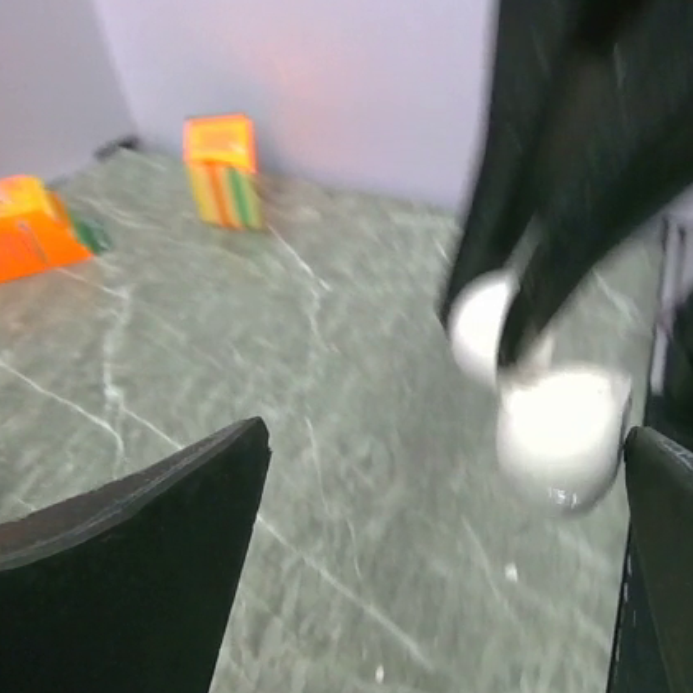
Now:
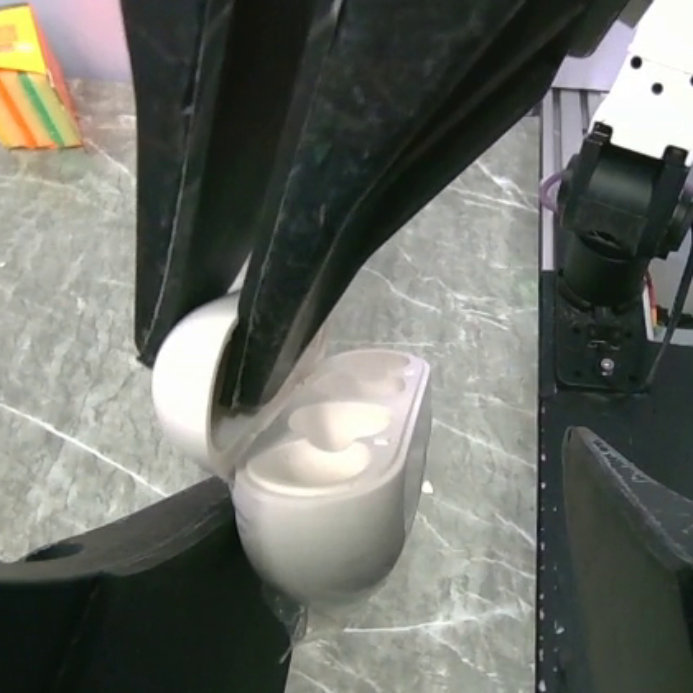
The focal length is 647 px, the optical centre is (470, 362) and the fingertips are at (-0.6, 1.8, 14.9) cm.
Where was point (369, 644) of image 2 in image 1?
out of view
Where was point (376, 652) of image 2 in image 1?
out of view
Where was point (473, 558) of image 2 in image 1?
[547, 652]
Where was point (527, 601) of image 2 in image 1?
out of view
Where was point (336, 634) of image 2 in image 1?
out of view
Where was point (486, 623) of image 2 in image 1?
out of view
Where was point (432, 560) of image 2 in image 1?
[507, 645]
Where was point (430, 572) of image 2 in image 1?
[503, 655]
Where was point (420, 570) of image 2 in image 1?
[494, 652]
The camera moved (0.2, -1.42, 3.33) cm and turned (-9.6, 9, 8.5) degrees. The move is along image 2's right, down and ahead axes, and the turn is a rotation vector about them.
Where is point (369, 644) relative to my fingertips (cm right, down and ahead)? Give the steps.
Same point in image 1: out of view, so can't triangulate
Depth ≈ 36.3 cm
Right of the camera = (x - centre x) * depth / focal length = (369 - 470) * 36.3 / 647 = -5.7 cm
Down from the camera = (y - centre y) * depth / focal length = (644 - 362) * 36.3 / 647 = 15.8 cm
Offset = (right, down, depth) - fingertips = (-5.7, 15.8, 36.3) - (-0.6, 1.8, 14.9) = (-5.1, 14.0, 21.4) cm
Between the fingers? no
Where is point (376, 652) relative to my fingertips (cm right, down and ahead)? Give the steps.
Same point in image 1: out of view, so can't triangulate
Depth ≈ 36.1 cm
Right of the camera = (x - centre x) * depth / focal length = (376 - 470) * 36.1 / 647 = -5.2 cm
Down from the camera = (y - centre y) * depth / focal length = (652 - 362) * 36.1 / 647 = 16.2 cm
Offset = (right, down, depth) - fingertips = (-5.2, 16.2, 36.1) - (-0.6, 1.8, 14.9) = (-4.6, 14.4, 21.2) cm
Between the fingers? no
